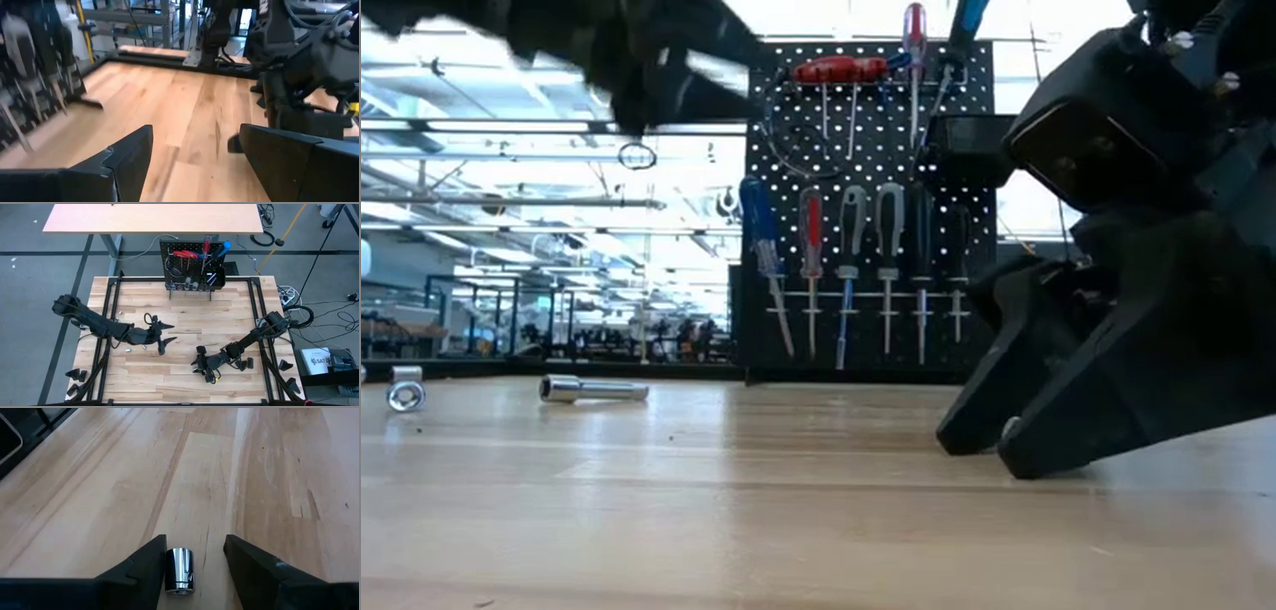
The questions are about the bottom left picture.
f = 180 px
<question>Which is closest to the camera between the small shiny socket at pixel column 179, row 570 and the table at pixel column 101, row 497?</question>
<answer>small shiny socket</answer>
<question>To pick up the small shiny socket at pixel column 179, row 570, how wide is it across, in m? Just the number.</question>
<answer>0.011</answer>
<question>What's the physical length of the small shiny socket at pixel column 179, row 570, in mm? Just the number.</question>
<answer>17</answer>
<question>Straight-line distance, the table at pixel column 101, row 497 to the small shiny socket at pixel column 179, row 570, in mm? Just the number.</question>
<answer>56</answer>
